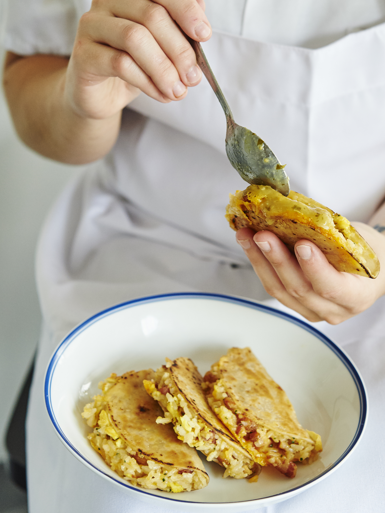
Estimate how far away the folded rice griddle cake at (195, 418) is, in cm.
59.1
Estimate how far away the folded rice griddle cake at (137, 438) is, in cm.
58.4
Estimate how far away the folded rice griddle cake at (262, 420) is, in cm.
61.6
